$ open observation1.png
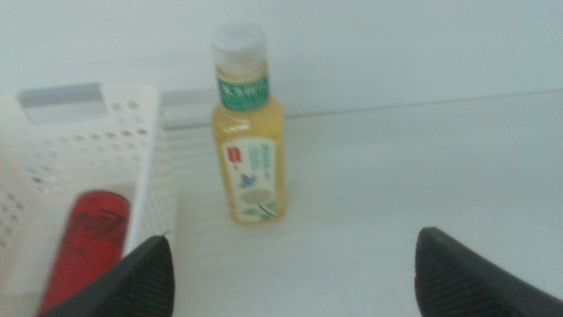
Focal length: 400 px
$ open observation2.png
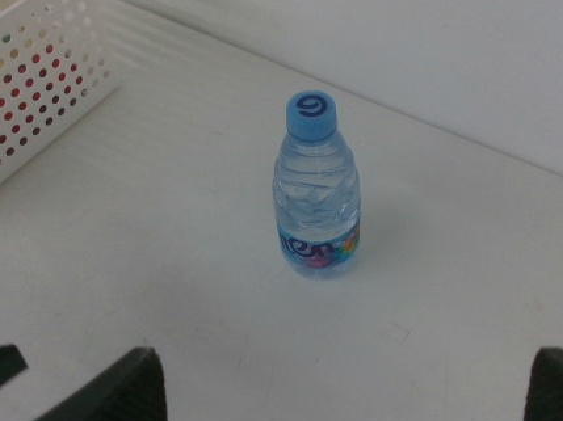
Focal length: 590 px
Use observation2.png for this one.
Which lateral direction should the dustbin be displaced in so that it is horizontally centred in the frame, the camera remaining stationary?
Right
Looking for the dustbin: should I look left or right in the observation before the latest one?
Left
